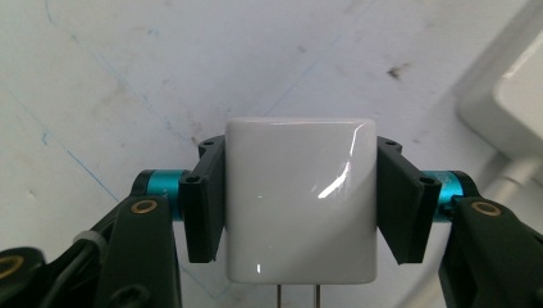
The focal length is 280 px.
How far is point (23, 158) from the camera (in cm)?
16.8
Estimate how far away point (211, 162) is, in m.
0.09
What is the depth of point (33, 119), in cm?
17.1
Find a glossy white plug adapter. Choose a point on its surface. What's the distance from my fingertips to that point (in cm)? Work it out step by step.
Where the fingertips would meet: at (296, 169), depth: about 11.2 cm
Glossy white plug adapter: at (302, 161), depth: about 9.2 cm
Ahead = object depth - fingertip depth = 9.2 - 11.2 = -2.0 cm
Right of the fingertips: about 0.0 cm
Down from the fingertips: about -0.4 cm
Straight-line distance = sqrt(ahead^2 + right^2 + down^2) = sqrt((-2.0)^2 + 0.0^2 + (-0.4)^2) = 2.0 cm
